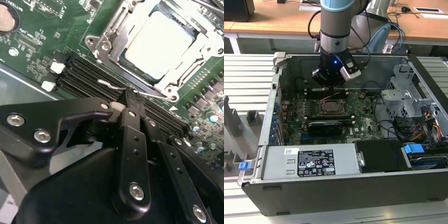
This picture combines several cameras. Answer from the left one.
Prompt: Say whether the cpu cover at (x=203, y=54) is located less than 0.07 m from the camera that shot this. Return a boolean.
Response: False

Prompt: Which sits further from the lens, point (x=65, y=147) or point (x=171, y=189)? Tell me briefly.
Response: Point (x=65, y=147) is the more distant one.

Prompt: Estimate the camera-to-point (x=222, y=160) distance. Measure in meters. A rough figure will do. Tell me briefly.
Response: 0.21 m.

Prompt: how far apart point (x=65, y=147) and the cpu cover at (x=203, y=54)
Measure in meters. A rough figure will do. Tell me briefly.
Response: Around 0.13 m.

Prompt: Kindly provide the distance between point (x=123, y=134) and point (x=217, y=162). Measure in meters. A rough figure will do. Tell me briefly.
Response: roughly 0.19 m

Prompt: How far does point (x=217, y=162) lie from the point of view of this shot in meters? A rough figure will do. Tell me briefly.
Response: I'd estimate 0.22 m.

